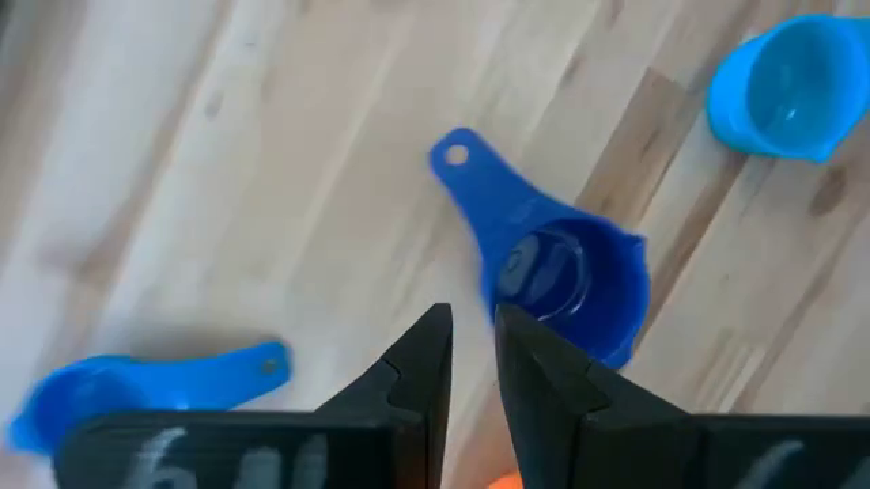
The separation between the fingertips and the purple cup located at (564,277) measures 17.9 cm.
